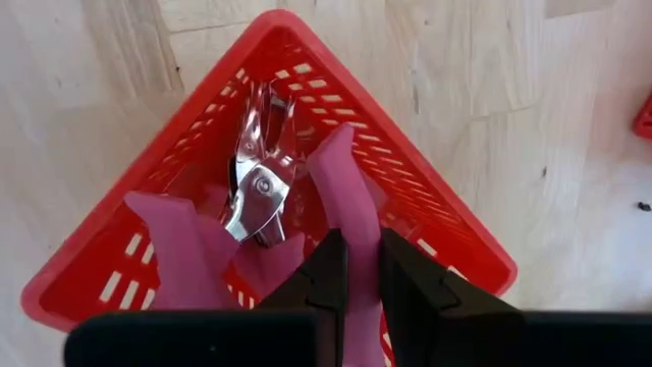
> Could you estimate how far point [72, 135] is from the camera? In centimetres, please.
13.0 centimetres.
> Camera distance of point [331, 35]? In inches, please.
Depth: 5.8 inches.
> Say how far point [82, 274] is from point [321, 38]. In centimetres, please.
Looks like 12.7 centimetres.
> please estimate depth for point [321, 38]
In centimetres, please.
About 14.6 centimetres from the camera.
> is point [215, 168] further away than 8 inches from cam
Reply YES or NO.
NO
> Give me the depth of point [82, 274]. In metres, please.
0.101 metres.
